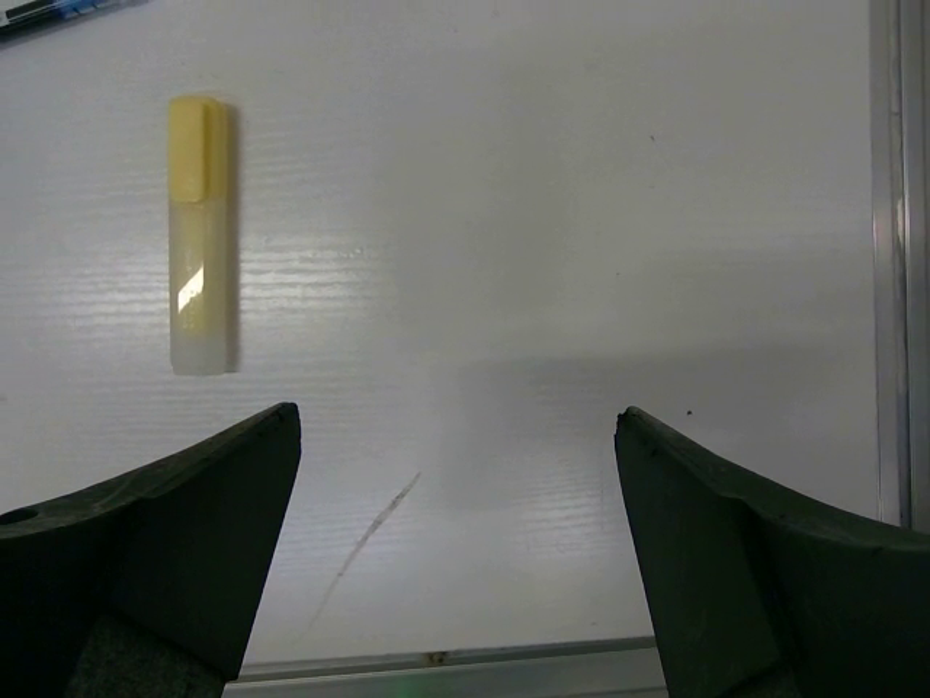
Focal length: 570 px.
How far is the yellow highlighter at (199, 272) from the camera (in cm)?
24.0
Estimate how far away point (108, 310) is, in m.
0.26
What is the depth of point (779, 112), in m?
0.25
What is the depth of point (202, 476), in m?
0.10
